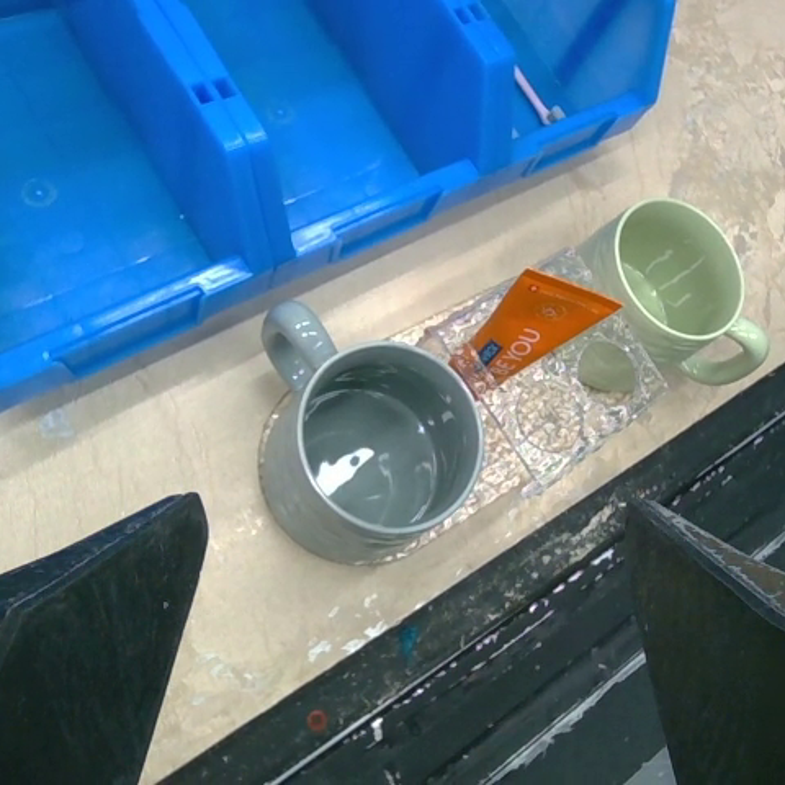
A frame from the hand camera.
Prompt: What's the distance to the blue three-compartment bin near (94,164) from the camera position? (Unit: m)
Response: 0.400 m from the camera.

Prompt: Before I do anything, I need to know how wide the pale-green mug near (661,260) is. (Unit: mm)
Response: I'd say 129 mm.

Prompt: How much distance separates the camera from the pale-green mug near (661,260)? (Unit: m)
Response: Roughly 0.459 m.

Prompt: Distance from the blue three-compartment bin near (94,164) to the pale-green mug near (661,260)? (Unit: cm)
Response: It comes to 34.9 cm.

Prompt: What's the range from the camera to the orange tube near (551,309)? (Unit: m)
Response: Roughly 0.312 m from the viewpoint.

